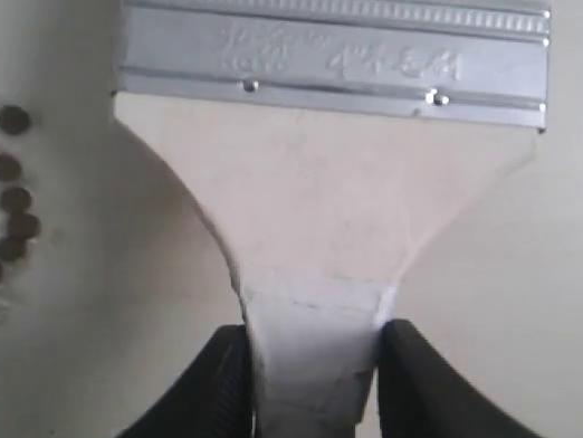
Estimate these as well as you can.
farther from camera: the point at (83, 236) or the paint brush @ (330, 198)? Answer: the point at (83, 236)
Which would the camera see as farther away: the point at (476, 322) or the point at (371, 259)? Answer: the point at (476, 322)
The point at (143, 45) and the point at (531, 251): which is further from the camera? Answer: the point at (531, 251)
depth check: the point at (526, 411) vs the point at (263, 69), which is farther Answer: the point at (526, 411)
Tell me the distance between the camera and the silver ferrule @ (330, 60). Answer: 97 mm
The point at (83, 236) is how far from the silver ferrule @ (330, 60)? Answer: 102 mm
